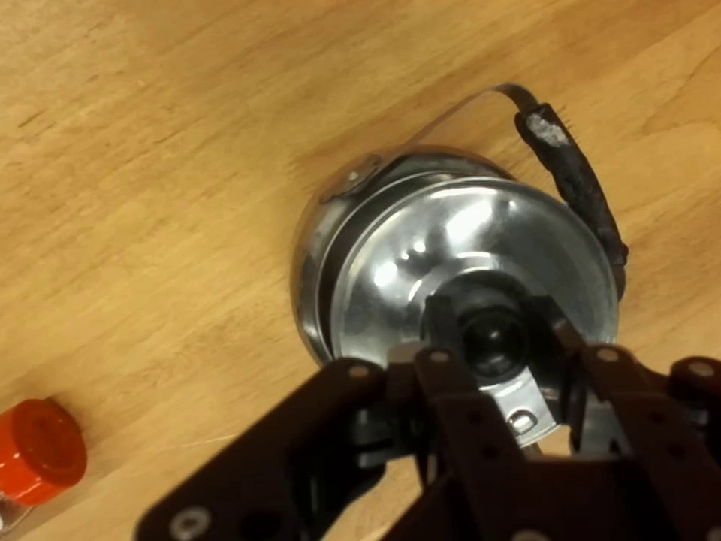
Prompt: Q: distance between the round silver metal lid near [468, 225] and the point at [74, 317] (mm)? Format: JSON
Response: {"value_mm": 192}

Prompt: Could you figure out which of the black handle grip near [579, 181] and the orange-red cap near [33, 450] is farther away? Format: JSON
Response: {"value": "orange-red cap"}

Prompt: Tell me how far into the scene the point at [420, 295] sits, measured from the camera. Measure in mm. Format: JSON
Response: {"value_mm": 171}

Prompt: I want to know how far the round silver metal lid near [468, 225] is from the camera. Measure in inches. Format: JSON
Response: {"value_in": 6.7}

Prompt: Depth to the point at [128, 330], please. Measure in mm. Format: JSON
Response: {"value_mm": 267}

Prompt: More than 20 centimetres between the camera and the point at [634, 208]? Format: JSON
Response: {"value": true}

